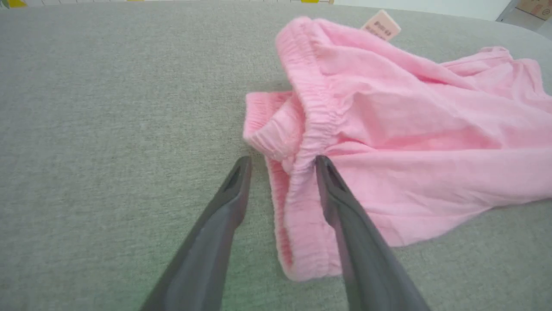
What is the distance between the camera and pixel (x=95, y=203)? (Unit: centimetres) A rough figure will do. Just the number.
11

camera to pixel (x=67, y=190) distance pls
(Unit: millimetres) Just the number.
115

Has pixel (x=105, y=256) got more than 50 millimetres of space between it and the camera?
yep

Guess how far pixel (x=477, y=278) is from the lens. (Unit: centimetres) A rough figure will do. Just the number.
12

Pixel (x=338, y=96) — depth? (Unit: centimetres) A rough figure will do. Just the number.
12

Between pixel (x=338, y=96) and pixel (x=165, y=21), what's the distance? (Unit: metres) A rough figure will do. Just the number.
0.22

